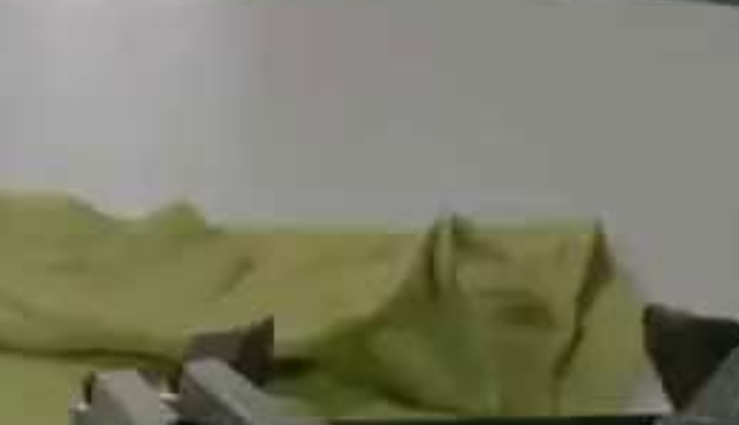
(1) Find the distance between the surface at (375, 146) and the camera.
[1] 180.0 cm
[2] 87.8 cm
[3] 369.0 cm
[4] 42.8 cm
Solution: 4
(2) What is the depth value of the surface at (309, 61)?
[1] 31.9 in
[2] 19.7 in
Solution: 2
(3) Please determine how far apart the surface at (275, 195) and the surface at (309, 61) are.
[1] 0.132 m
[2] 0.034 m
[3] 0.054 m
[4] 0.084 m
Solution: 1
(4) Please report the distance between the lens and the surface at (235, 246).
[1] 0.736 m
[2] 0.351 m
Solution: 2
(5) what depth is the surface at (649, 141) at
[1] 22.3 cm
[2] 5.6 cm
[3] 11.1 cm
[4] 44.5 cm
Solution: 4
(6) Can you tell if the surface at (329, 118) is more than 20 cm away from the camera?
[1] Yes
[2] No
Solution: 1
